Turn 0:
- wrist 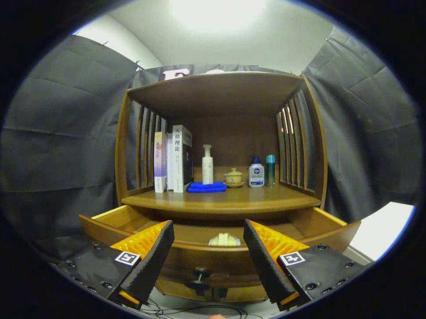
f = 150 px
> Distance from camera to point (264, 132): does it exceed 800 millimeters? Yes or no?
No.
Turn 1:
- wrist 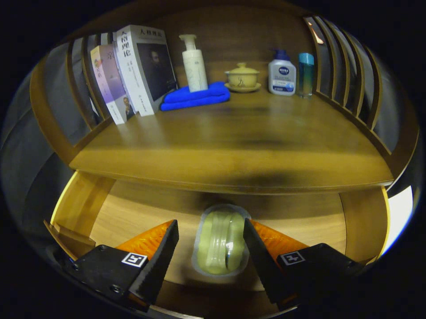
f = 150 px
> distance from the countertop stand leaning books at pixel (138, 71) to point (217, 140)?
211 millimeters.
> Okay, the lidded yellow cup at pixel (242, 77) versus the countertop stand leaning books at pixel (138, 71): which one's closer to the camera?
The countertop stand leaning books.
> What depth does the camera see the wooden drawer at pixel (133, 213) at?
229 millimeters.
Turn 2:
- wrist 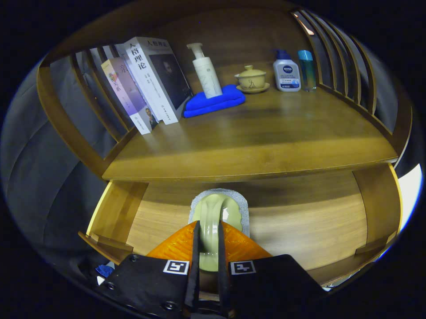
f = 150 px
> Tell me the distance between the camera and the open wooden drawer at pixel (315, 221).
170 millimeters.
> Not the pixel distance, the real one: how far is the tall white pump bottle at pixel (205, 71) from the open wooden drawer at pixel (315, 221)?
399 millimeters.
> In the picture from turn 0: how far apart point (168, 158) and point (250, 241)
446 millimeters.
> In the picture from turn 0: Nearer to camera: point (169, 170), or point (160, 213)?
Point (160, 213).
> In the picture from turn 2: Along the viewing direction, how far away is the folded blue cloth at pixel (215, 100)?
278 millimeters.
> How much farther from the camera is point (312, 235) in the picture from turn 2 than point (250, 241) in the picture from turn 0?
45 millimeters.
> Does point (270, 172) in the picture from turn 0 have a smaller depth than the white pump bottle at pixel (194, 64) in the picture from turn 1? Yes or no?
No.
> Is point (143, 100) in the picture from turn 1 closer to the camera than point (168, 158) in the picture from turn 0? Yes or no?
Yes.
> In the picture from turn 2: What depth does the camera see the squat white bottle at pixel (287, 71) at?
241 millimeters.
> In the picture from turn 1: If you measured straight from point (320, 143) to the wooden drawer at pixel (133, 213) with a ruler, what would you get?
326 millimeters.
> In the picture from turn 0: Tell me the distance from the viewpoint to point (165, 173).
489 millimeters.
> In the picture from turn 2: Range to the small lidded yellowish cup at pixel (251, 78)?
275 millimeters.
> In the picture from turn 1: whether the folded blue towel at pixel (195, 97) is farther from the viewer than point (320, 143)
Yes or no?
Yes.
